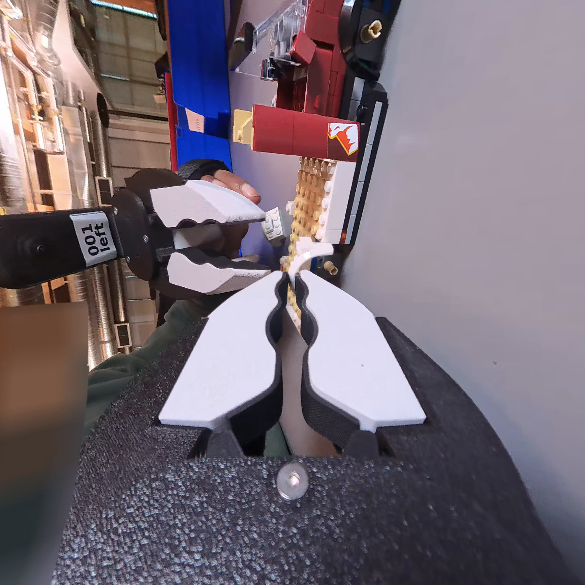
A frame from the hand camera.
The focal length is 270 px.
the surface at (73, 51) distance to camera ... 165.2 inches.
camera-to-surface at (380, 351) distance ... 3.2 inches.
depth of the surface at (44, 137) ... 175.1 inches.
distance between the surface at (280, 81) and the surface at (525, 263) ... 5.6 inches.
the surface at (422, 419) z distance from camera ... 2.5 inches.
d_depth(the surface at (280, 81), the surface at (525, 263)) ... 2.7 inches.
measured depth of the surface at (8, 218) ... 6.4 inches.
